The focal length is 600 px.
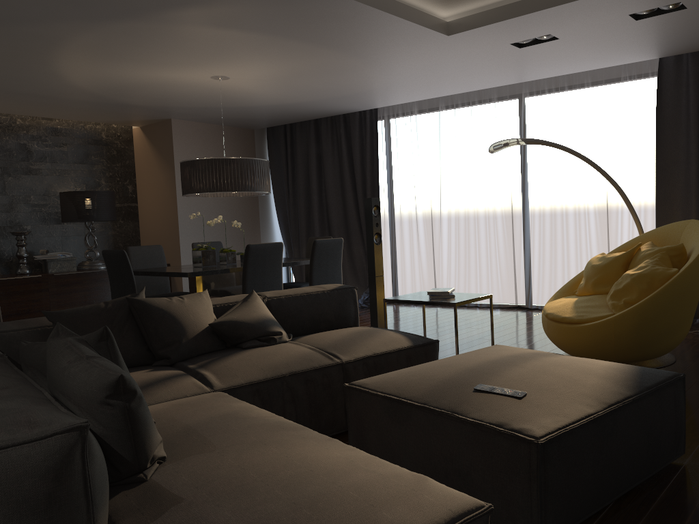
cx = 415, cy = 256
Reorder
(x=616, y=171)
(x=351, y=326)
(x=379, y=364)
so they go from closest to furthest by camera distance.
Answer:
(x=379, y=364) < (x=351, y=326) < (x=616, y=171)

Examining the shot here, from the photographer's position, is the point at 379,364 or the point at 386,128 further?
the point at 386,128

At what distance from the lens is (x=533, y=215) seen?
687 centimetres

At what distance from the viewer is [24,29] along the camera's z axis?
4079 millimetres

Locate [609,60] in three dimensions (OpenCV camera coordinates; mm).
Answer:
(1813, -1823, 5593)

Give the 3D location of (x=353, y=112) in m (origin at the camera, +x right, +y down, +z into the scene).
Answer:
(-0.80, -1.88, 7.86)

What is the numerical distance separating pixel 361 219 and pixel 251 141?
2.05 m

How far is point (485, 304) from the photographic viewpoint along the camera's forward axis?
7.30 m

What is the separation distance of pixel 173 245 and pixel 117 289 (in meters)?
2.87

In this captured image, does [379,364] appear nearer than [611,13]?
Yes

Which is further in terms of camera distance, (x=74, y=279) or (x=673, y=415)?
(x=74, y=279)

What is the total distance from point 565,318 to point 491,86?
128 inches

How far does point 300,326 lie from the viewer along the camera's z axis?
3.76 metres

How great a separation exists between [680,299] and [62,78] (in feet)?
17.7

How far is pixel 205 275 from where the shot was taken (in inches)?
212

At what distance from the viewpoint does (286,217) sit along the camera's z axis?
8835mm

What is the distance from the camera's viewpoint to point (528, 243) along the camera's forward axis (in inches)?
274

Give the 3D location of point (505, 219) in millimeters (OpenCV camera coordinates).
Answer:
(1059, -432, 7068)

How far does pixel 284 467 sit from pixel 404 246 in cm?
622

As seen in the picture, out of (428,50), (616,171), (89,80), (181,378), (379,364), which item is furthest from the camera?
(616,171)

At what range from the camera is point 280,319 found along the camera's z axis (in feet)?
12.0

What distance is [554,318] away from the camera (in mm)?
4282

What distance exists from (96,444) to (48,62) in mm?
4574
